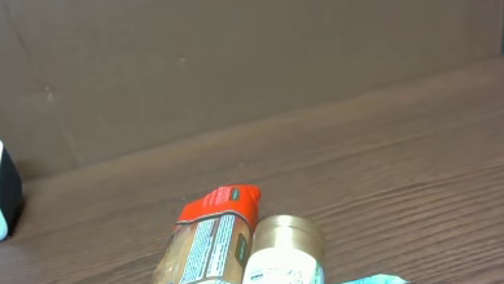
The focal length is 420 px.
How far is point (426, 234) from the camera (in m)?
0.347
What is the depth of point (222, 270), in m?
0.277
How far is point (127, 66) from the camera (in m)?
0.584
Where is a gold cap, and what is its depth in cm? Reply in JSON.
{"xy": [285, 231], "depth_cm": 26.4}
